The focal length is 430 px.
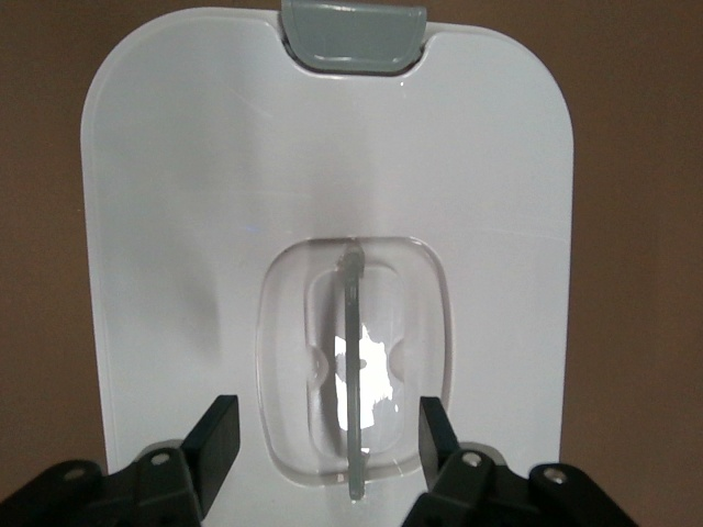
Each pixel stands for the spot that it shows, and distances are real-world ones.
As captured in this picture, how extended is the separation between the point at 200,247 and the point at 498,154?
14.8 centimetres

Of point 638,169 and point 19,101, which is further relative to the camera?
point 638,169

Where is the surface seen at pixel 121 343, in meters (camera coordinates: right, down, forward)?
(-0.105, 0.034, 0.190)

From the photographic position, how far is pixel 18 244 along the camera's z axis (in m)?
0.31

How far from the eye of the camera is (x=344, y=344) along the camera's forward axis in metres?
0.21

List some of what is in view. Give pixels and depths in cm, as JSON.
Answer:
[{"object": "handle", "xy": [352, 331], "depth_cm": 20.6}]

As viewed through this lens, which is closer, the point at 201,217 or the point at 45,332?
the point at 201,217

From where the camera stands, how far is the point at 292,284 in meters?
0.20

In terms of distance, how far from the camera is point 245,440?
205 millimetres

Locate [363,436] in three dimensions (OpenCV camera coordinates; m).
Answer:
(0.004, 0.086, 0.216)

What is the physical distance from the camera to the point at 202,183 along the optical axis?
0.19 m

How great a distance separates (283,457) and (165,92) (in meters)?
0.18

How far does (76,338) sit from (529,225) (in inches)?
12.96

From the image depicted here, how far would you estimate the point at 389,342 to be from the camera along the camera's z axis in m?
0.21

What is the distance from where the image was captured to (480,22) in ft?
1.17

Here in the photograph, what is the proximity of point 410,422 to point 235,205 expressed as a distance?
13.9cm

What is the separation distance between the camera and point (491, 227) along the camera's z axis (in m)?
0.21

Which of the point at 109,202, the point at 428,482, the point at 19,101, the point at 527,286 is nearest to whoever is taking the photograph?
the point at 428,482
